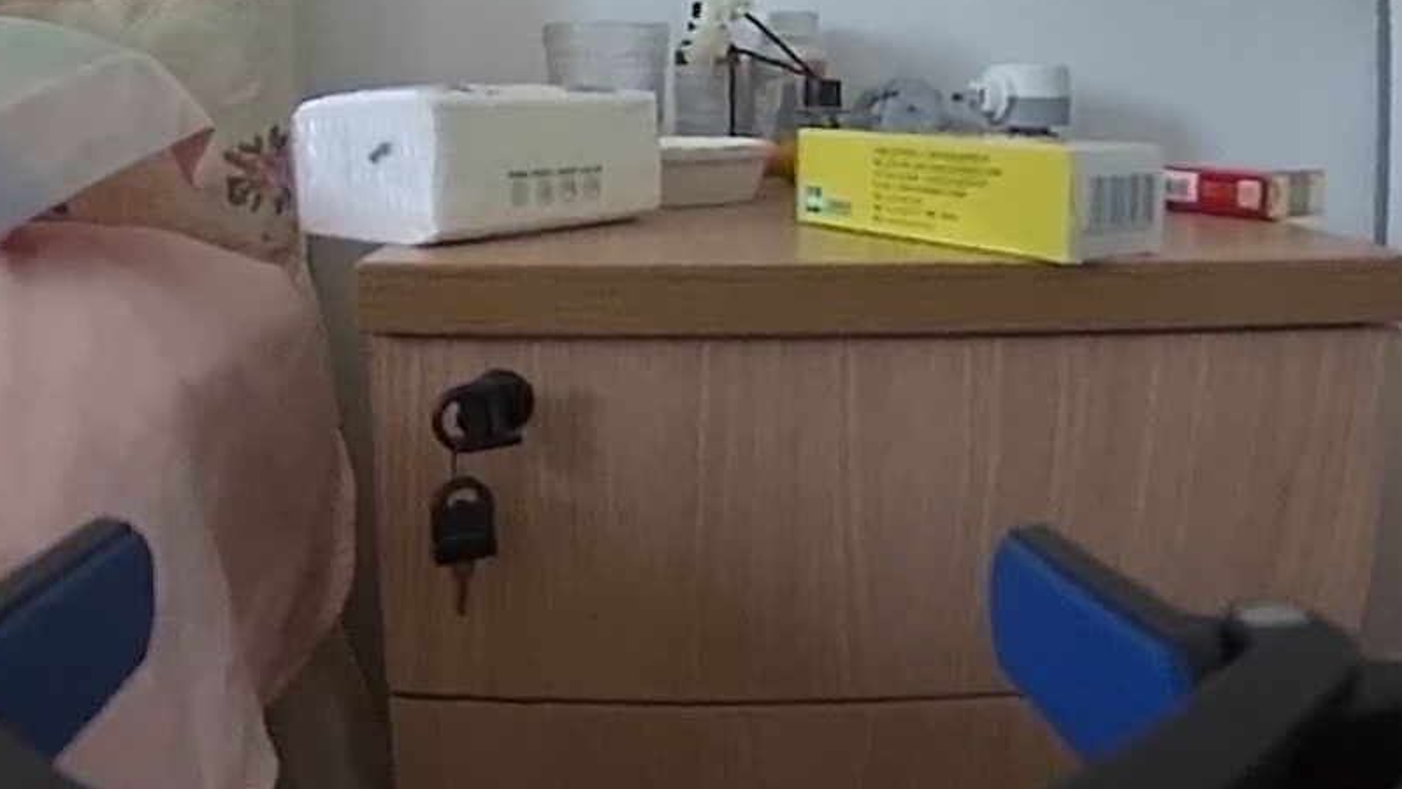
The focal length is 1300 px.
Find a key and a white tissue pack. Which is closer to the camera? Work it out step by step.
Key: at (464, 529), depth ~ 44.9 cm
White tissue pack: at (485, 164), depth ~ 50.7 cm
Compare the depths: 44.9 < 50.7
Closer: key
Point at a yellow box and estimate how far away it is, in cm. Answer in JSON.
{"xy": [977, 199], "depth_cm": 46.9}
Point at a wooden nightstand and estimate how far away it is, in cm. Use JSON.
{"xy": [881, 296], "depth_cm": 44.7}
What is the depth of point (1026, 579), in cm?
12.5
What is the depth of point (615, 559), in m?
0.47
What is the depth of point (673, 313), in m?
0.45
